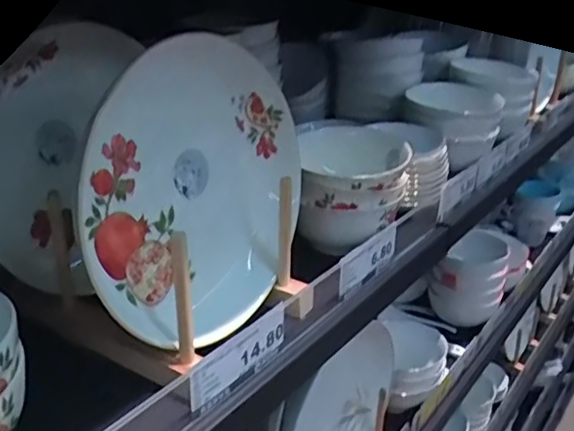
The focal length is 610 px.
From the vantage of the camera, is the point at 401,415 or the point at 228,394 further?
the point at 401,415

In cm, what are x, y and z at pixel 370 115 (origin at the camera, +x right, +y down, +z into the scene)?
(10.4, -12.5, 76.4)

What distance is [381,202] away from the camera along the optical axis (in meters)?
0.506

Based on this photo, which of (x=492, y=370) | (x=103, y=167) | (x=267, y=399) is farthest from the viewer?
(x=492, y=370)

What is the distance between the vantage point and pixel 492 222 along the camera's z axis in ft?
4.004

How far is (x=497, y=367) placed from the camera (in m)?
1.154

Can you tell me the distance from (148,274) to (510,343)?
1.134 meters

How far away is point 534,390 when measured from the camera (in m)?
1.503

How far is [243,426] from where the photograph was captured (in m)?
0.609

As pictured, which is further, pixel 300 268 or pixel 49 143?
pixel 300 268

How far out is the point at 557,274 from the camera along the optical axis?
1.336m

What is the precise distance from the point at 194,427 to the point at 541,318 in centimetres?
118.2

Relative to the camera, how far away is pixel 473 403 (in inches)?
40.51

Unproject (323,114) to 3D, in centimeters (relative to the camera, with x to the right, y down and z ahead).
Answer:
(4.8, -13.3, 79.8)

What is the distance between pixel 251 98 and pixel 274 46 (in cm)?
25.0

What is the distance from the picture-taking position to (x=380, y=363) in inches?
27.92

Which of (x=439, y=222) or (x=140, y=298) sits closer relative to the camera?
(x=140, y=298)

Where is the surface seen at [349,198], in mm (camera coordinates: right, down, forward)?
(51, -14, 500)

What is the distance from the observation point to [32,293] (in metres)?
0.444

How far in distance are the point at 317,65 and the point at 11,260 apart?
1.554 feet

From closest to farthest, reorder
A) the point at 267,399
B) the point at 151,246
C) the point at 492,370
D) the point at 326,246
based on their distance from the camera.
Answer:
the point at 151,246, the point at 326,246, the point at 267,399, the point at 492,370

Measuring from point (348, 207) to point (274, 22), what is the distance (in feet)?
0.863

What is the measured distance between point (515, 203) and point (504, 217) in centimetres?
6.4
